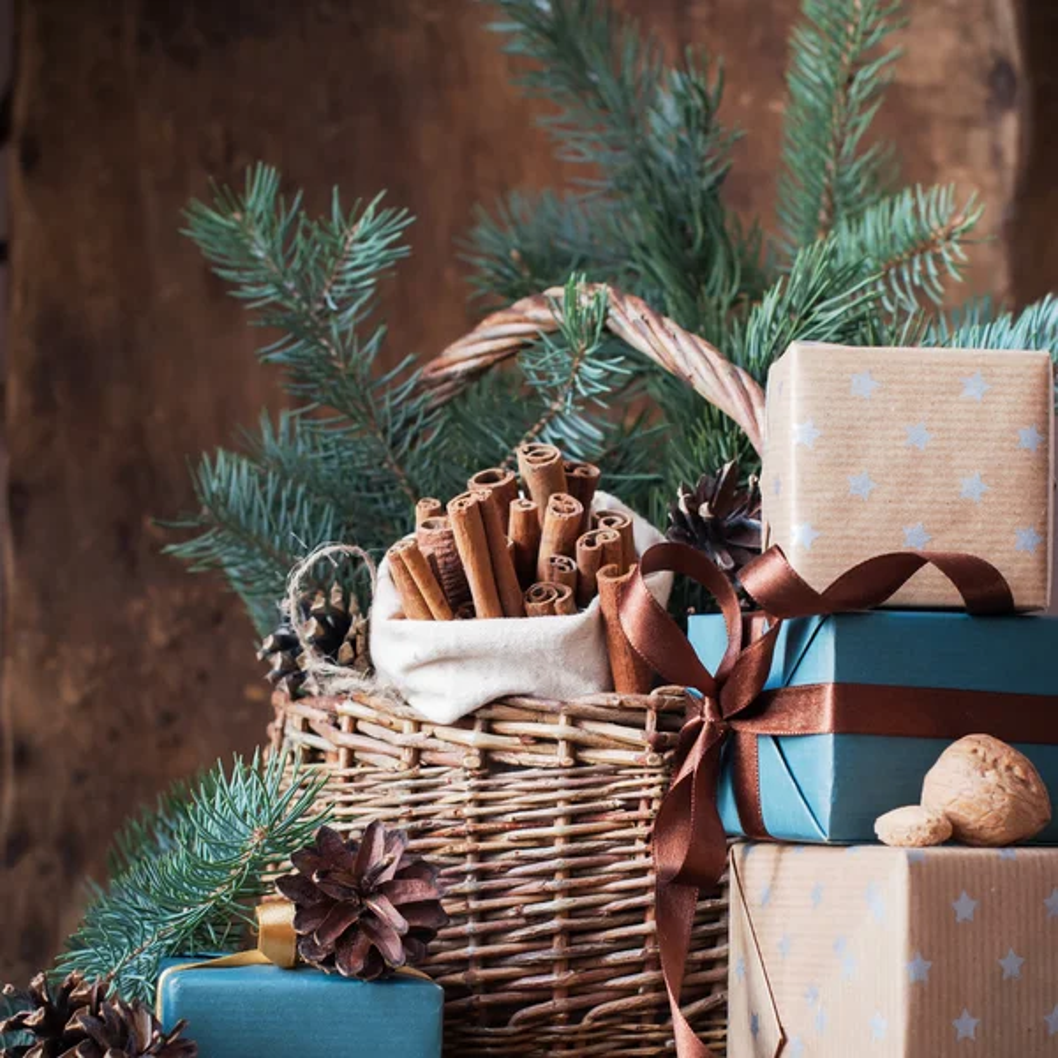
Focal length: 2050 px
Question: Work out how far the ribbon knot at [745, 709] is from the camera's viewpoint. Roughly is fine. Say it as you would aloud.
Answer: Six hundred ninety-six millimetres

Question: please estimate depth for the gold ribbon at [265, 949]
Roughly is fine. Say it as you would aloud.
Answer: Seven hundred four millimetres

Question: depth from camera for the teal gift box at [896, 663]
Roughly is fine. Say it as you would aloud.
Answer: Six hundred sixty-two millimetres

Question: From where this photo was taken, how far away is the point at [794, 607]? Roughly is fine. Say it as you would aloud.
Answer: Six hundred sixty-six millimetres

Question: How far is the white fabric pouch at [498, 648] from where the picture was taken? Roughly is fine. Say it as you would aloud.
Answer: Seven hundred thirty-five millimetres

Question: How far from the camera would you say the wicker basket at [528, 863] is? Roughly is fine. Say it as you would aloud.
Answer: Seven hundred twenty-eight millimetres

